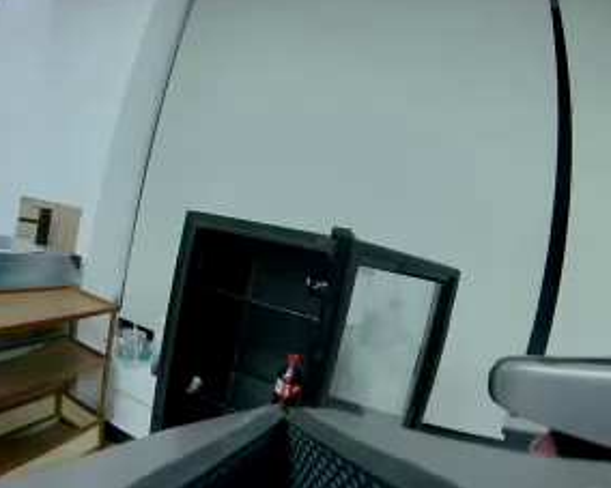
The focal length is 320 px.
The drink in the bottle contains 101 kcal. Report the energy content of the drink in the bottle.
The drink contains 101 kcal.
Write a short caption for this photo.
A robot's view of a dark cabinet with a bottle inside, next to a wooden shelf unit in a pale-walled room.
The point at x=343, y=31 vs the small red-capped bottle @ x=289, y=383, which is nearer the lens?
small red-capped bottle @ x=289, y=383
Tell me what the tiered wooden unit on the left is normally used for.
It is normally used for storing or displaying things on its shelves.
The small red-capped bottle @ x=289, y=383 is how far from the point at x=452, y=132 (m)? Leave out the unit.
0.987
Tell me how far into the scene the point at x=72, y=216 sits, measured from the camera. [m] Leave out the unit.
1.228
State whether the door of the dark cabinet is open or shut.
The cabinet door is open.
